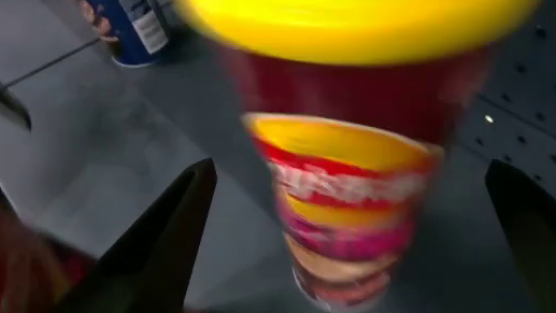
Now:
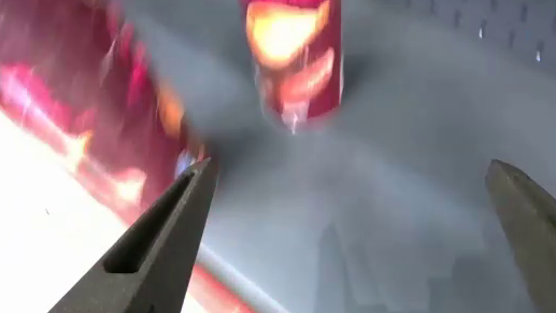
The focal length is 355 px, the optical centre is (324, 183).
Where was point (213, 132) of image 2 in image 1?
[229, 309]
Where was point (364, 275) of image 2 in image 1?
out of view
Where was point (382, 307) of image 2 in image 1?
out of view
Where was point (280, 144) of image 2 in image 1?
out of view
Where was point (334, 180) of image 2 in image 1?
out of view
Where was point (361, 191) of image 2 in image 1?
out of view
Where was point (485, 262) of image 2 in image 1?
out of view
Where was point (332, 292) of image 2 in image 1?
out of view
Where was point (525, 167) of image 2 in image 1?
out of view
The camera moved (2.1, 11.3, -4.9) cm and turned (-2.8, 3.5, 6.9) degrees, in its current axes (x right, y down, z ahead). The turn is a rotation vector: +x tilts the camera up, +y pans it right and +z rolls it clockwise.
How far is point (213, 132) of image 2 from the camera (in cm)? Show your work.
In image 1: (229, 309)
Lens distortion: small
Corrected for the turn = (229, 309) rotated by (2.8, -3.5, -6.9) degrees = (222, 303)
Shift in y = 303 - 132 = 171 px
Pixels from centre = 303 - 183 = 120 px
Depth = (focal length × move down - pixels from centre × move ahead) / shift = (355 × 11.3 - 120 × (-4.9)) / 171 = (4011.5 - (-588)) / 171 = 4599.5 / 171 = 26.9 cm
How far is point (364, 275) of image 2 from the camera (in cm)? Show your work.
In image 1: out of view, so can't triangulate
Depth by eye ≈ 21.0 cm
